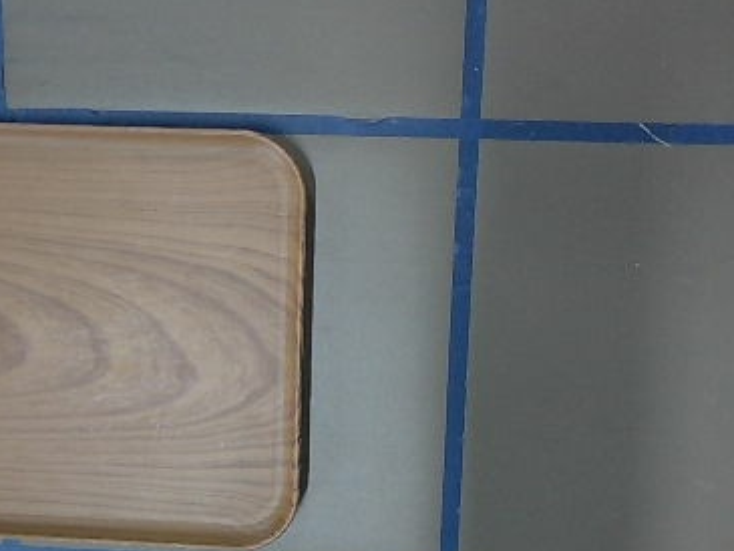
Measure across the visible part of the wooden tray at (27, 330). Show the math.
Physical size ≈ 22.3 cm
Edges: (2, 532), (15, 124)
Size in pixels = sqrt((15 - 2)^2 + (532 - 124)^2) = 408 px
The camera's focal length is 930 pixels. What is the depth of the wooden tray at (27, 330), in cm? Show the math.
Depth = focal length * physical size / size in pixels = 930 * 22.3 / 408 = 50.8 cm
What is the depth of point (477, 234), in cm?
47.3
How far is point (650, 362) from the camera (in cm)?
47.9
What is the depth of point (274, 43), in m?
0.46
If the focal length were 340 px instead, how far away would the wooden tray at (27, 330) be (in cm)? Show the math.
Depth = focal length * physical size / size in pixels = 340 * 22.3 / 408 = 18.6 cm
